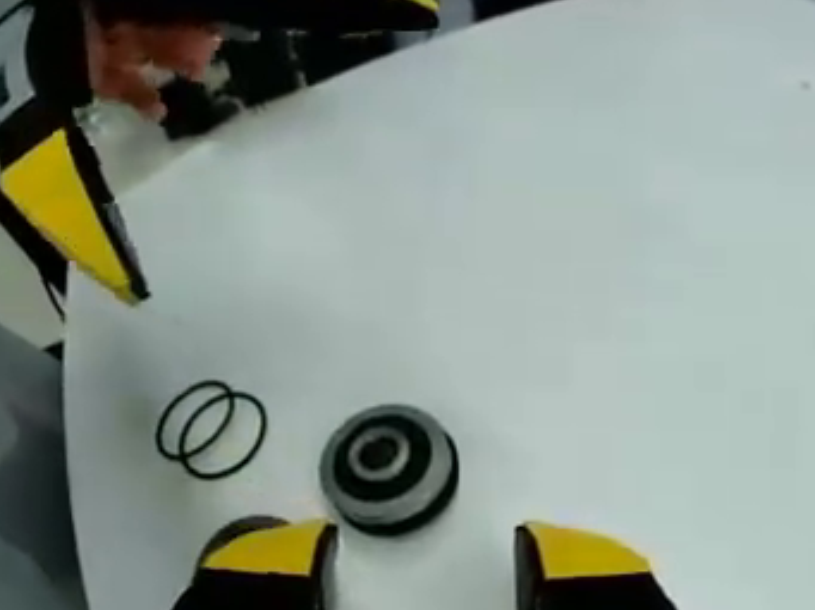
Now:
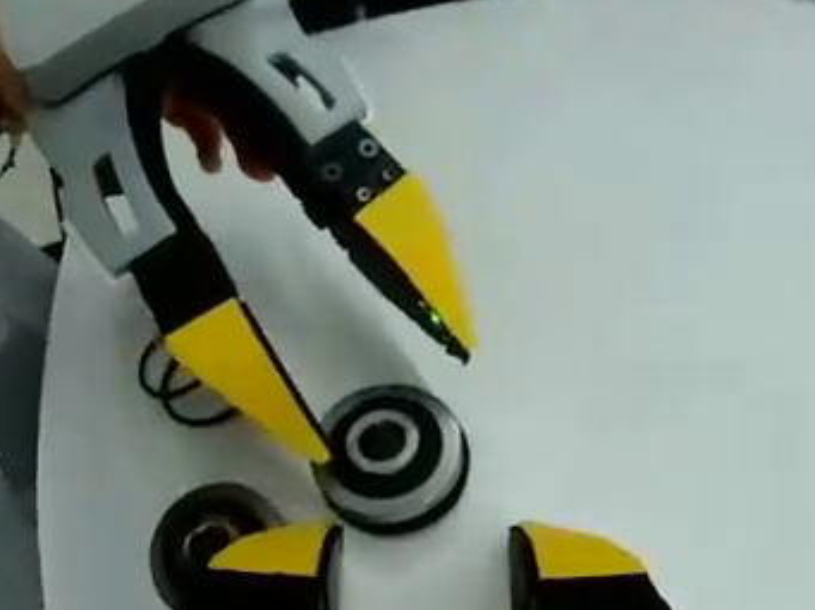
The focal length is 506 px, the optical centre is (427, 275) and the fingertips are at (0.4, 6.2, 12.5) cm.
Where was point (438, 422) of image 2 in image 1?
[427, 433]
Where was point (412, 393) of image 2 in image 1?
[404, 411]
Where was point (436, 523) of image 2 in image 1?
[430, 524]
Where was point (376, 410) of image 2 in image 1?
[372, 428]
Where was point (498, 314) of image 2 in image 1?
[474, 329]
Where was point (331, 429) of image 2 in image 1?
[334, 450]
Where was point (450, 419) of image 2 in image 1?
[438, 430]
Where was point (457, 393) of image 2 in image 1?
[443, 406]
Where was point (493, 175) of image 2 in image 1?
[445, 206]
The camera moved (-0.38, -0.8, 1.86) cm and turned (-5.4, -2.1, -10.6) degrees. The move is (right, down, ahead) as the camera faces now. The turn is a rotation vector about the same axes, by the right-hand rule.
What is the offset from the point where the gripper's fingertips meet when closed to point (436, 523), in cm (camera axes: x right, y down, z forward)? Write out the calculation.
In image 1: (430, 524)
Lens distortion: large, but it mostly cancels out here
With the camera's turn undone = (430, 524) rotated by (5.4, 2.1, 10.6) degrees = (408, 465)
Disparity in y = 465 - 523 = -58 px
Pixels from centre = 465 - 275 = 190 px
Depth = (focal length * move down - pixels from centre * move ahead) / disparity = (506 * (-0.8) - 190 * 1.86) / (-58) = (-404.8 - 353.4) / (-58) = -758.2 / (-58) = 13.1 cm
Right of the camera ~ 0.3 cm
Down from the camera ~ 7.0 cm
From the fingertips = (right, down, depth) - fingertips = (0.3, 7.0, 13.1) - (0.4, 6.2, 12.5) = (-0.1, 0.8, 0.6) cm
Between the fingers? maybe
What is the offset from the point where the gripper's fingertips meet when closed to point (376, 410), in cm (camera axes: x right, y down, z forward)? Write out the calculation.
In image 1: (372, 428)
Lens distortion: small
With the camera's turn undone = (372, 428) rotated by (5.4, 2.1, 10.6) degrees = (370, 366)
Disparity in y = 366 - 410 = -44 px
Pixels from centre = 366 - 275 = 91 px
Depth = (focal length * move down - pixels from centre * move ahead) / disparity = (506 * (-0.8) - 91 * 1.86) / (-44) = (-404.8 - 169.26) / (-44) = -574.06 / (-44) = 13.0 cm
Right of the camera = (x - centre x) * depth / focal length = (376 - 427) * 13.0 / 506 = -1.3 cm
Down from the camera = (y - centre y) * depth / focal length = (410 - 275) * 13.0 / 506 = 3.5 cm
From the fingertips = (right, down, depth) - fingertips = (-1.3, 3.5, 13.0) - (0.4, 6.2, 12.5) = (-1.7, -2.7, 0.5) cm
Between the fingers? no
